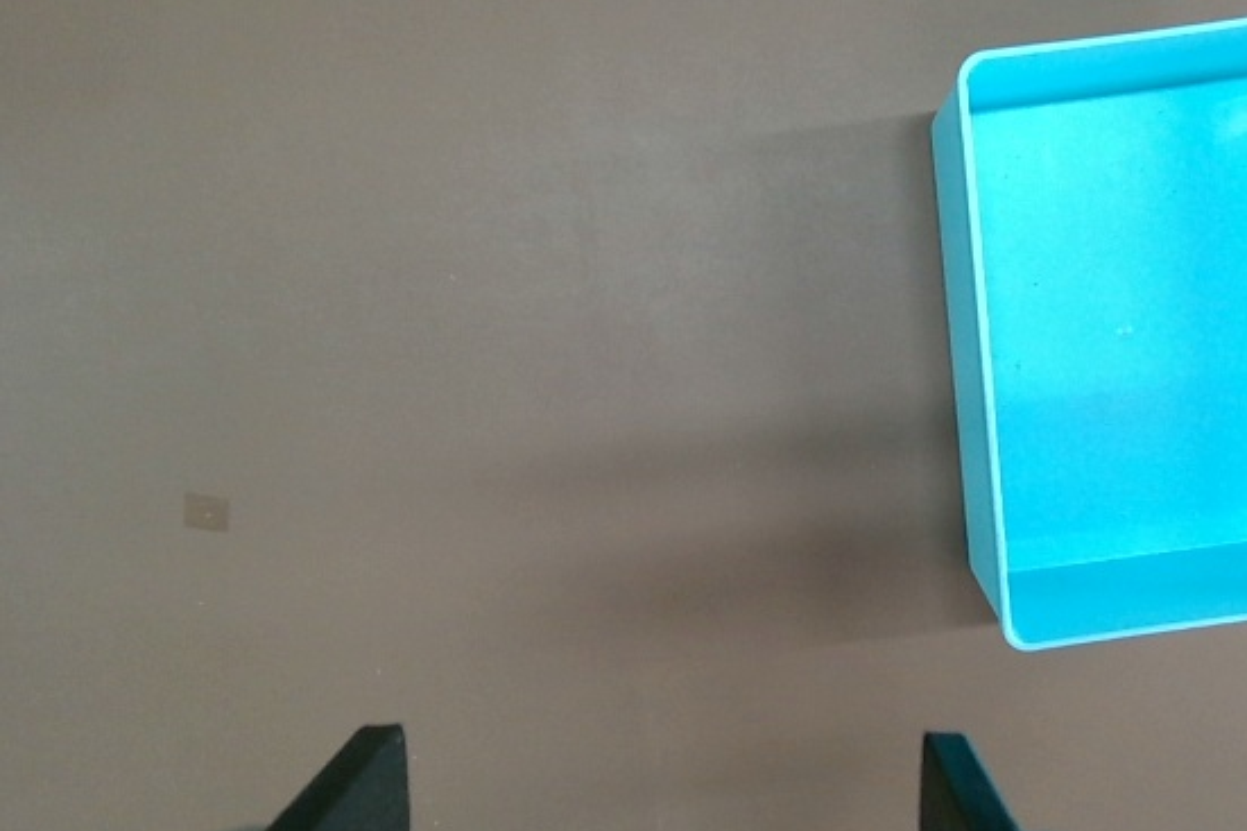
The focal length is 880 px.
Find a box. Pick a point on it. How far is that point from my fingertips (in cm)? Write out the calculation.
Where the fingertips would meet: pixel (672, 755), depth ~ 16.4 cm
Box: pixel (1144, 320), depth ~ 56.2 cm
Ahead = object depth - fingertip depth = 56.2 - 16.4 = 39.8 cm
Right of the fingertips ~ 27.8 cm
Down from the fingertips ~ -13.4 cm
Distance = sqrt(ahead**2 + right**2 + down**2) = sqrt(39.8**2 + 27.8**2 + (-13.4)**2) = 50.4 cm
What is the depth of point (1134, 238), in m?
0.555
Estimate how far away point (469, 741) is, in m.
0.590
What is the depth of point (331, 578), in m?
0.574
